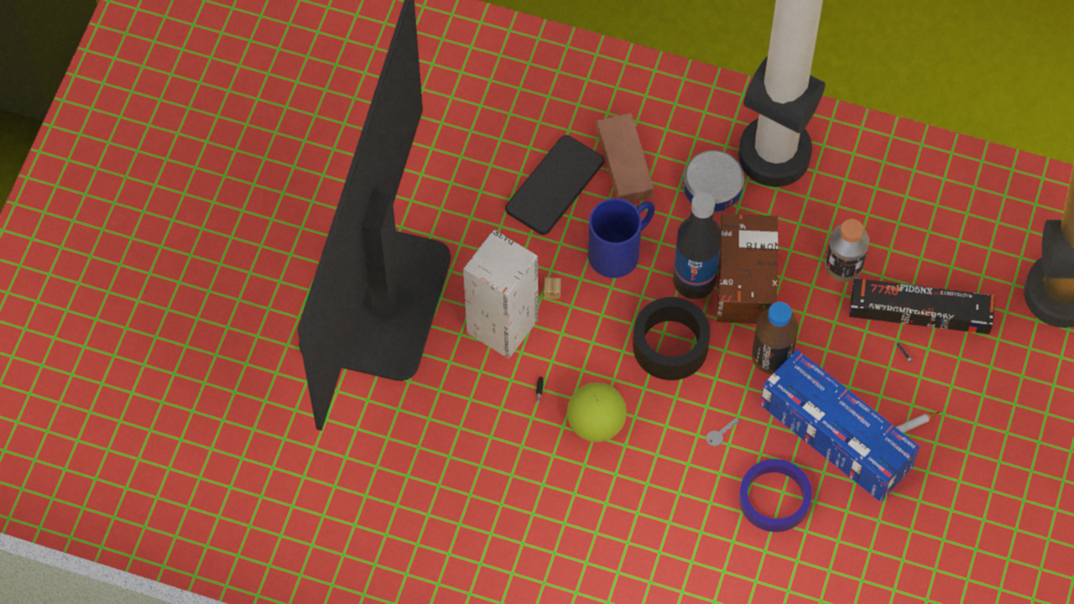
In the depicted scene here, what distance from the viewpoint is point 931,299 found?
145.86 inches

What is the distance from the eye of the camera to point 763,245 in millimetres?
3706

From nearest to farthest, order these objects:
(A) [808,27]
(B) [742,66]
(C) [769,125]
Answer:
(A) [808,27] → (C) [769,125] → (B) [742,66]

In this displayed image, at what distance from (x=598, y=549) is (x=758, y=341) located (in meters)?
0.355

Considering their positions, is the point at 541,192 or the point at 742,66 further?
the point at 742,66

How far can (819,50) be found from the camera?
477.7 cm

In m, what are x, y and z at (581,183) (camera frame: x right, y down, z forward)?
(0.064, -0.168, 3.816)

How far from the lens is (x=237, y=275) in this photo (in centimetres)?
376.2

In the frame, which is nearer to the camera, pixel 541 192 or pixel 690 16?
pixel 541 192

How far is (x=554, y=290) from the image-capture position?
372.6 cm

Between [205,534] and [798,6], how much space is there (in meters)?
1.049

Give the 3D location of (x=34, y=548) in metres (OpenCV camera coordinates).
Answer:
(-0.622, 0.305, 3.332)

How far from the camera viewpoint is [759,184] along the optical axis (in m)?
3.824

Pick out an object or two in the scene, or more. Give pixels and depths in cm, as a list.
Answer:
- bottle (697, 250): 361.6 cm

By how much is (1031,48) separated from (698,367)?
138.4 centimetres

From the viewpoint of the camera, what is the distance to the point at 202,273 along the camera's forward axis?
3763 millimetres

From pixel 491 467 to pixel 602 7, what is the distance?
141.3 cm

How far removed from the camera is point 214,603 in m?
3.300
